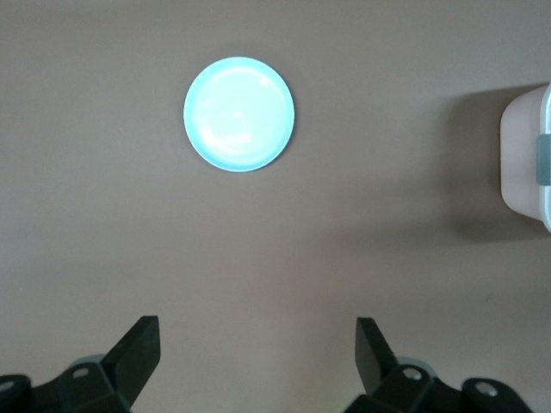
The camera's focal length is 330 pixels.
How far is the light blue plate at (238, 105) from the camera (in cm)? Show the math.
Actual size ≈ 18.5 cm
Edge pixels: (199, 153), (278, 74)
Size in pixels = √((278 − 199)² + (153 − 74)²) = 112 px
Depth = focal length × actual size ÷ size in pixels = 330 × 18.5 ÷ 112 = 54.5 cm
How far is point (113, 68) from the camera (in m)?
0.568
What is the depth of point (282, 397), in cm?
65.0
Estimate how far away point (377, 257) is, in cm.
59.8
